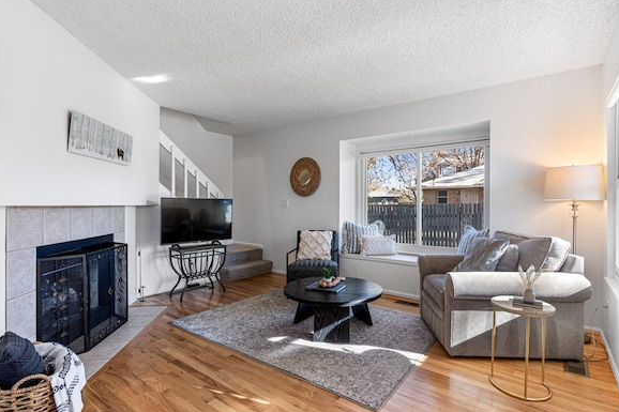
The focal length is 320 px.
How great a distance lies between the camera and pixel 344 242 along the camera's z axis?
466 centimetres

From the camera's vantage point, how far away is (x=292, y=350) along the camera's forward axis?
8.26 feet

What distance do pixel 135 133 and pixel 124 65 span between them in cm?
79

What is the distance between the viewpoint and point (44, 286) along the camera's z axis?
2397 mm

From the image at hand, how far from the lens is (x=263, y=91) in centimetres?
371

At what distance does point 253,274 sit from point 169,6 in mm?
3814

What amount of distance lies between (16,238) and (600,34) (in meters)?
4.48

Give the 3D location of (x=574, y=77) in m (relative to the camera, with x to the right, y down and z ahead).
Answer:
(2.55, -1.23, 2.97)

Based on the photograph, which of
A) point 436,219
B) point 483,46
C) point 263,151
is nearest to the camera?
point 483,46

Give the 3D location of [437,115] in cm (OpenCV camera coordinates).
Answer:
(154, -109, 377)

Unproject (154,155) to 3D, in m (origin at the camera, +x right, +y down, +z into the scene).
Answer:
(-1.94, -0.63, 4.08)

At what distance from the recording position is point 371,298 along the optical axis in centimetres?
266

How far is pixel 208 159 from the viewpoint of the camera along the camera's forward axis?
5.88m

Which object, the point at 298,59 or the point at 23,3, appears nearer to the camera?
the point at 23,3

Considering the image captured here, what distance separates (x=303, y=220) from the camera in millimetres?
5065

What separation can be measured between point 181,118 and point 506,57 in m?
4.78

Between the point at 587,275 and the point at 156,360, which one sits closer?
the point at 156,360

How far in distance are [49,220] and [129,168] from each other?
1.14 metres

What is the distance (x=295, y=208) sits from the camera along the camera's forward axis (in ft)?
17.0

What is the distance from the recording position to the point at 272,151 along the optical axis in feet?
17.9

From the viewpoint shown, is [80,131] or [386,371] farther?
[80,131]

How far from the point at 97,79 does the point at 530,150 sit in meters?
4.22

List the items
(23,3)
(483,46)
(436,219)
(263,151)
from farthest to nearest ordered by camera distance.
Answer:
(263,151) > (436,219) > (483,46) > (23,3)
